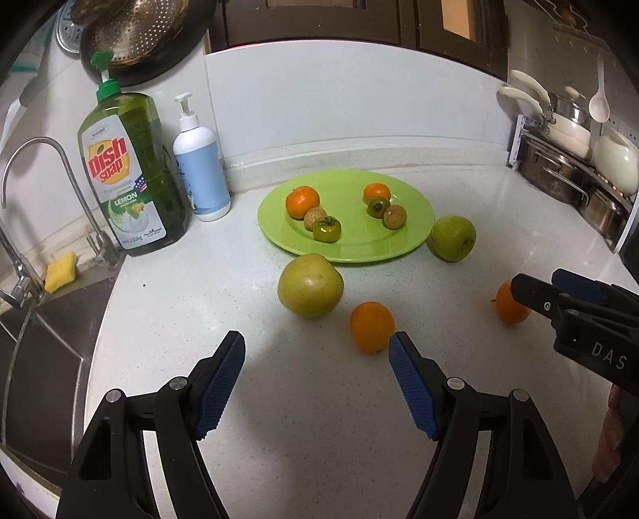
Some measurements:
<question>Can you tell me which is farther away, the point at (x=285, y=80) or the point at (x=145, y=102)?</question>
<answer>point at (x=285, y=80)</answer>
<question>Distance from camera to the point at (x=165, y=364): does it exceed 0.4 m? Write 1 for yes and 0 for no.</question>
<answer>0</answer>
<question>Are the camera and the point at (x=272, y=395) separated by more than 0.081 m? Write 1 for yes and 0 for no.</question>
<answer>1</answer>
